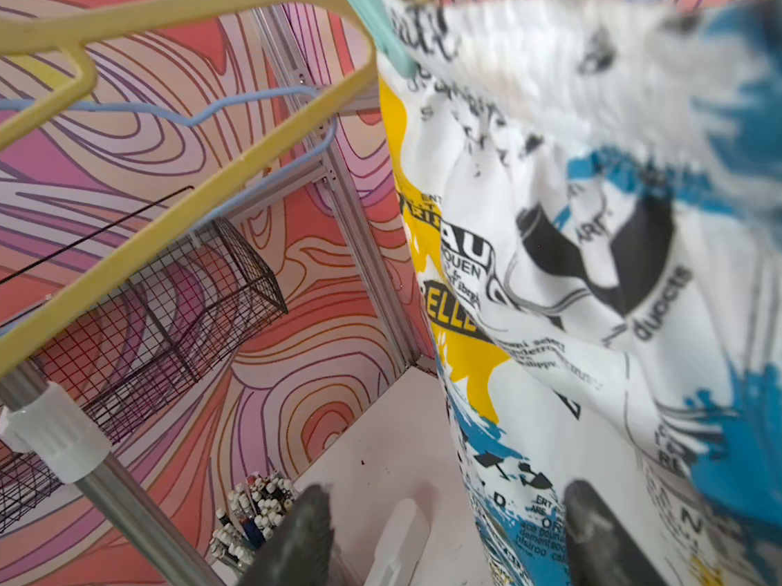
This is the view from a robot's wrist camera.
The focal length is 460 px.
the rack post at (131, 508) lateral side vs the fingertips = Left.
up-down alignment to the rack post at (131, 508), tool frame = Down: 0.181 meters.
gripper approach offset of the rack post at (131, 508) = 0.128 meters.
